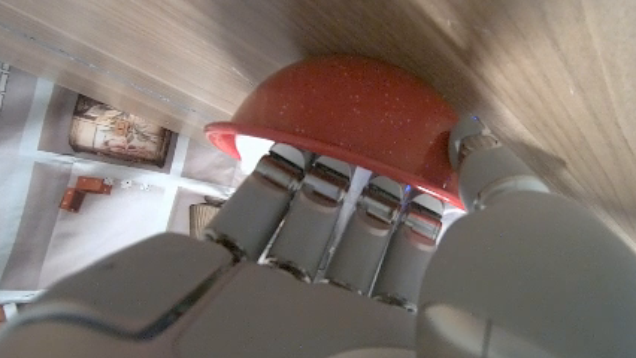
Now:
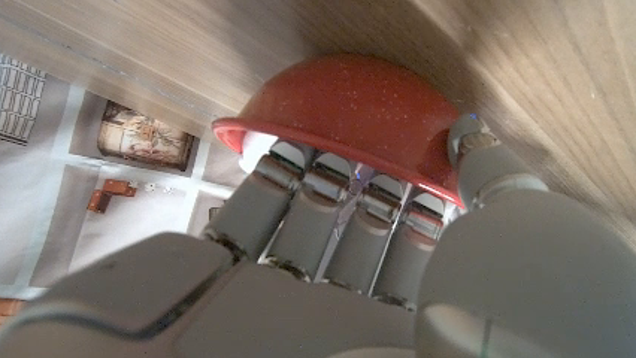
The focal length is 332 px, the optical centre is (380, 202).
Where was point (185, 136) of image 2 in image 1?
[163, 131]
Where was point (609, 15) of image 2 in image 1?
[587, 12]
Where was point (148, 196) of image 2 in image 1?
[124, 193]
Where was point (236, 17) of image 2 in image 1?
[210, 8]
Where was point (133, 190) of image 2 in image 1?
[108, 187]
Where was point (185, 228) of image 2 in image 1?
[168, 227]
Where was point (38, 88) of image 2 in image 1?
[1, 81]
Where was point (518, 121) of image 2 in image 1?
[499, 116]
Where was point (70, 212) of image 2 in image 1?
[41, 211]
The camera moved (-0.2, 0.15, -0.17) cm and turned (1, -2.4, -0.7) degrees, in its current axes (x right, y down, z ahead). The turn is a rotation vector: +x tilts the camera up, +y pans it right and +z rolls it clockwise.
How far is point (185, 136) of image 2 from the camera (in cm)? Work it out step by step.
Match in image 1: (163, 131)
Lens distortion: small
Corrected for the turn = (163, 131) rotated by (-1, 2.4, 0.7) degrees = (184, 136)
Parallax in x = 184 − 185 = -1 px, too small to triangulate
Estimated depth ≈ 61.6 cm
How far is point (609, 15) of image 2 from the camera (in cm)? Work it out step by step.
Match in image 1: (587, 12)
Lens distortion: small, but non-square pixels can throw off triangulation
Estimated depth ≈ 9.6 cm
